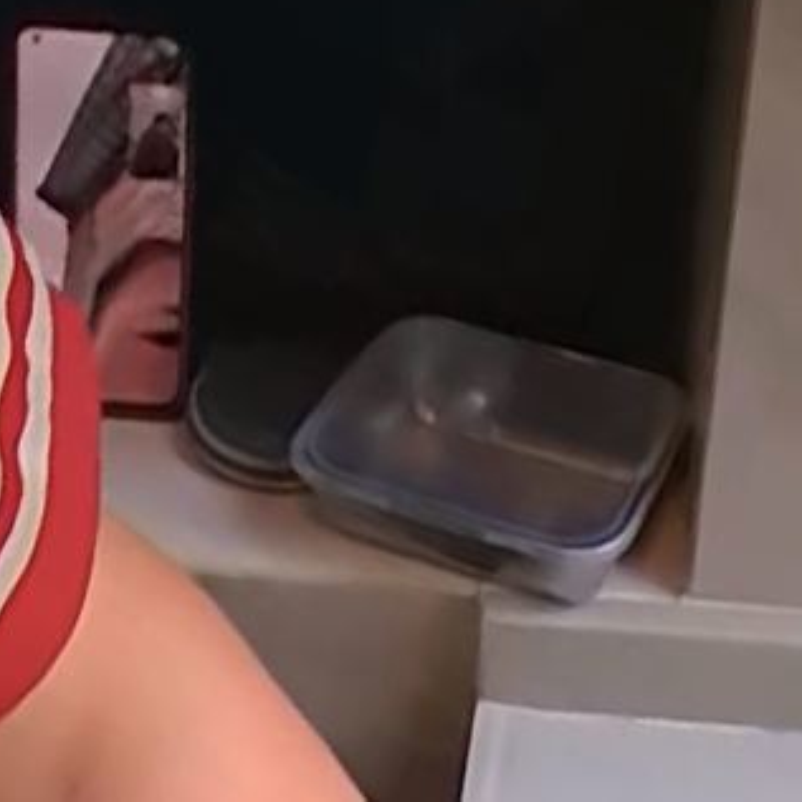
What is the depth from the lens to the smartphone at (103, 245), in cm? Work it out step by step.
Edges: (105, 32), (105, 409)
Actual size across the view ≈ 15.9 cm
Apparent size = 409 - 32 = 377 px
Focal length ≈ 1450 px
Distance from the camera = focal length * actual size / apparent size = 1450 * 15.9 / 377 = 61.2 cm
